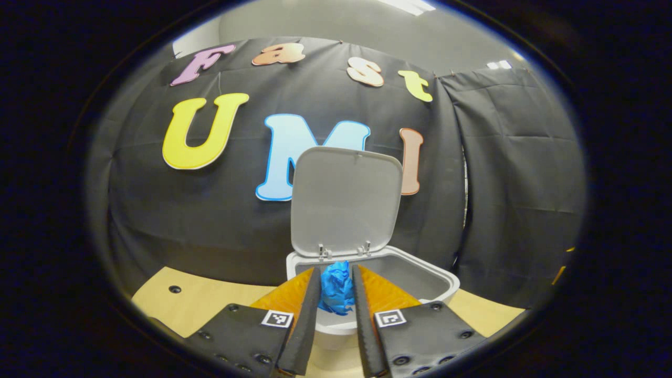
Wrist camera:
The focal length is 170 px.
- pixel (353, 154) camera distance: 11.4 inches.
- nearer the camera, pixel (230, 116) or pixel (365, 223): Pixel (365, 223).
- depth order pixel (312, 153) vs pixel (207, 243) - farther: Pixel (207, 243).
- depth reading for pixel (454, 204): 30.9 inches.
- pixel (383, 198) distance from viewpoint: 12.9 inches.
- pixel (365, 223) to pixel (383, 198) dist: 2.7 inches.
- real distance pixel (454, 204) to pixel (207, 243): 47.4 inches.
